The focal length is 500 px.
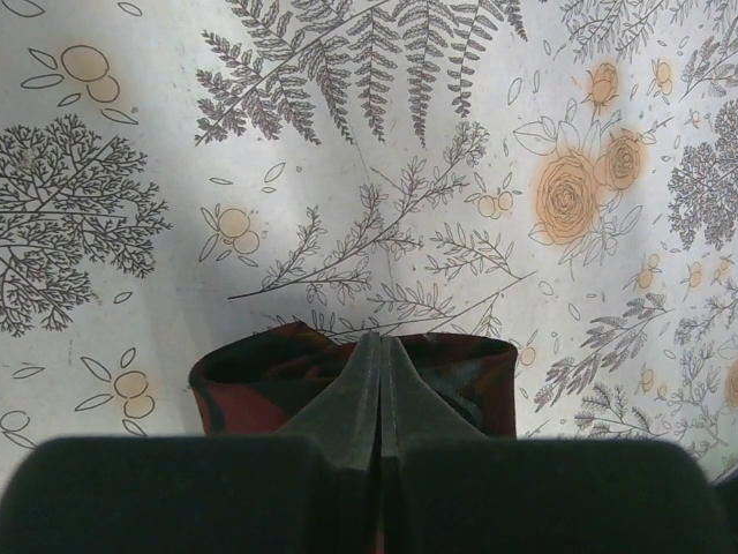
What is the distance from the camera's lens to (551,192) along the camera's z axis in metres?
0.23

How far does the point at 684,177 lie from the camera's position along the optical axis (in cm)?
26.7

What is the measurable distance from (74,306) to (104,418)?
0.04 m

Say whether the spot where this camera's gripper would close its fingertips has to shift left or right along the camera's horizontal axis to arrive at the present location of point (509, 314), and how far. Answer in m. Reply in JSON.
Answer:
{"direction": "right", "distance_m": 0.060}

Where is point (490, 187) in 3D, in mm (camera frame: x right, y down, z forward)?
(52, -38, 210)

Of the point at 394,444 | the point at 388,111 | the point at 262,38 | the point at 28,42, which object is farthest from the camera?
the point at 388,111

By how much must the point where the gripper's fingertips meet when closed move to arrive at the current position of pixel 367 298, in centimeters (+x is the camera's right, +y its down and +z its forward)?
(-0.5, -1.2, 4.3)

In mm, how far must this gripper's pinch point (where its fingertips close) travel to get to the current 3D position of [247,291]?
54

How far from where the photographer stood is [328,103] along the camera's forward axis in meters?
0.17

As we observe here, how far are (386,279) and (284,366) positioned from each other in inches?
2.11

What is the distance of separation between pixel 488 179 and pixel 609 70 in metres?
0.09

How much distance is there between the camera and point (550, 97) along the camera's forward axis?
0.22 meters

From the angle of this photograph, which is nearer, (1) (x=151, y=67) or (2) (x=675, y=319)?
(1) (x=151, y=67)

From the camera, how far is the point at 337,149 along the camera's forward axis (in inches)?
7.00

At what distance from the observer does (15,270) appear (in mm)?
143

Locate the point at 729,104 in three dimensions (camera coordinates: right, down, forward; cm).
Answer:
(20.8, -9.9, 27.4)

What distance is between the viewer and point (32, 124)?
13.9 cm

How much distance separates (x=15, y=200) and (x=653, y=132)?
0.27 meters

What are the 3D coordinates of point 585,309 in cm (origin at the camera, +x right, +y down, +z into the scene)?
(11.0, 1.7, 24.7)

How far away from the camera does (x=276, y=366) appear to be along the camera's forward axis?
16.7 centimetres

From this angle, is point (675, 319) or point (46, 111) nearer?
point (46, 111)

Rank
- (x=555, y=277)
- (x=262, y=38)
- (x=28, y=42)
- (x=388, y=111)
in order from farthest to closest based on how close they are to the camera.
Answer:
1. (x=555, y=277)
2. (x=388, y=111)
3. (x=262, y=38)
4. (x=28, y=42)

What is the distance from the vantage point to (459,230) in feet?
0.68

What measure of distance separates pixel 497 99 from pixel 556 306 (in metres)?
0.10

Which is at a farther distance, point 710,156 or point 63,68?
point 710,156

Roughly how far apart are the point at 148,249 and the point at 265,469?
140mm

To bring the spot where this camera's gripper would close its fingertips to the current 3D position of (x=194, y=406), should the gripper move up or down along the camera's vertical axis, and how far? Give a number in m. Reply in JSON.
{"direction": "down", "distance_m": 0.024}
